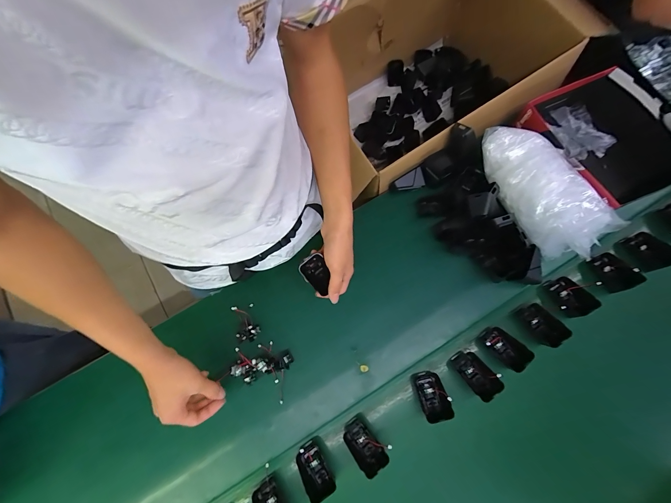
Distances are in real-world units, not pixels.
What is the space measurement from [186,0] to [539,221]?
1.734 ft

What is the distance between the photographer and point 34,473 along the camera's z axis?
1.510 ft

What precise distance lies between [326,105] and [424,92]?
60.8cm

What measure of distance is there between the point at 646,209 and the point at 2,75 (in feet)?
2.931

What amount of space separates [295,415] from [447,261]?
0.369 meters

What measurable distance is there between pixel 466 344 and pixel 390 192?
319 millimetres

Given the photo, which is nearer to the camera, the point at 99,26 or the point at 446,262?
the point at 99,26

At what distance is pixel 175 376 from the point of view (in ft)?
1.249

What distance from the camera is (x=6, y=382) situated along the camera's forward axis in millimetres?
474

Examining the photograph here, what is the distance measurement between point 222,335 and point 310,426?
218 millimetres

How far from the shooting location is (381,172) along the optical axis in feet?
1.688

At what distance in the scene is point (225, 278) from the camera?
47.3cm

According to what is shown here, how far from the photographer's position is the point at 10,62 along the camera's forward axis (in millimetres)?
145

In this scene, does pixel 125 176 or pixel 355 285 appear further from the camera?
pixel 355 285

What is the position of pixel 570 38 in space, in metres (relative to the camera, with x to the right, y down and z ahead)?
(0.457, -0.416, 0.550)

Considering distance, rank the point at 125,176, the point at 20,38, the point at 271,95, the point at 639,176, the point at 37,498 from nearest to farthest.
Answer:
the point at 20,38 → the point at 125,176 → the point at 271,95 → the point at 37,498 → the point at 639,176

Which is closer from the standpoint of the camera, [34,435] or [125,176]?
[125,176]

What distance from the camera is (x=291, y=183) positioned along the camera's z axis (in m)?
0.360

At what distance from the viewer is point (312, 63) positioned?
1.117ft

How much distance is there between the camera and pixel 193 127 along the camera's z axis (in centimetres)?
23.9

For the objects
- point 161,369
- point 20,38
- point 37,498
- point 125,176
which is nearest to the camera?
point 20,38

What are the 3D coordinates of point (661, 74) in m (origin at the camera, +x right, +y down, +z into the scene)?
(0.662, -0.360, 0.574)

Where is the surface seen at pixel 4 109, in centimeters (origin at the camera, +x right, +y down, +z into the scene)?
(-17.8, -7.6, 15.2)
